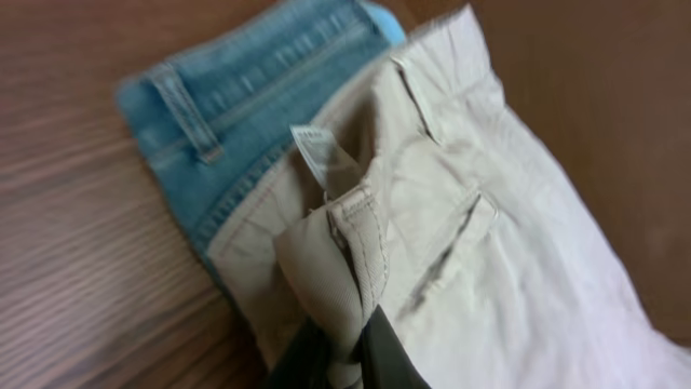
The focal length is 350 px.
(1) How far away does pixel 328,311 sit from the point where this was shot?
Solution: approx. 8.3cm
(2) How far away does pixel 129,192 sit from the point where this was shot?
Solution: approx. 18.5cm
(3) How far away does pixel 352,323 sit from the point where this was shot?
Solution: approx. 8.0cm
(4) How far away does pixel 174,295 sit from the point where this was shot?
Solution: approx. 18.0cm
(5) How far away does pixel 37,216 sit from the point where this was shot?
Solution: approx. 16.3cm
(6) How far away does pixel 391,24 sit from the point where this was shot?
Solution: approx. 28.4cm
